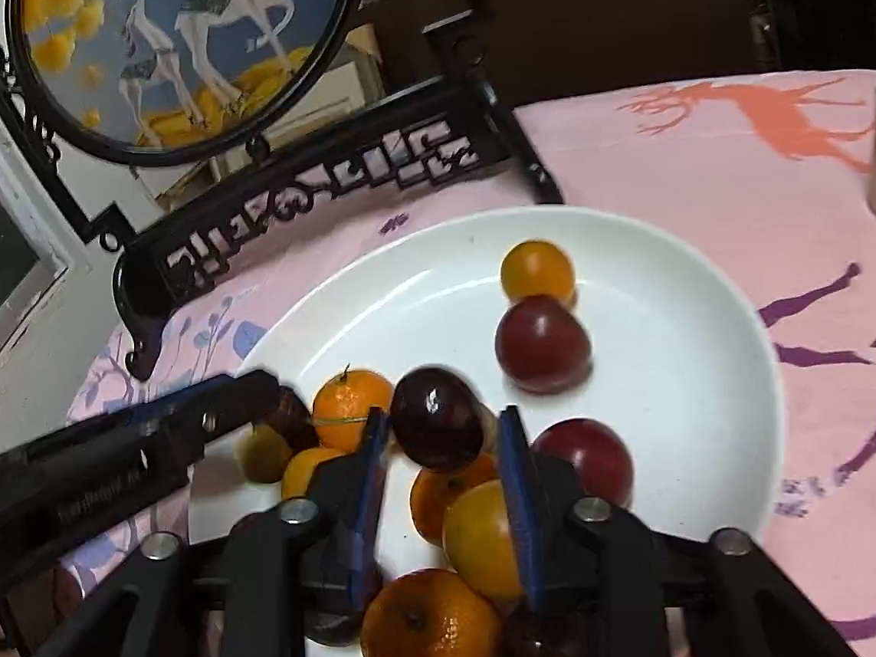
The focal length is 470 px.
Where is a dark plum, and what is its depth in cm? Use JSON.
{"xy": [438, 418], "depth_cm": 12.4}
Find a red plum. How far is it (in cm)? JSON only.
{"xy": [542, 344], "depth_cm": 18.1}
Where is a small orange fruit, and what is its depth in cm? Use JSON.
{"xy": [537, 271], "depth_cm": 21.4}
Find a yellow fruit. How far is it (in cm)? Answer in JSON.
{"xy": [480, 541], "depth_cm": 11.4}
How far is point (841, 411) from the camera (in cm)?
13.5
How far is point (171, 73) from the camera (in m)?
0.281
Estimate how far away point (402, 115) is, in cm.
33.3
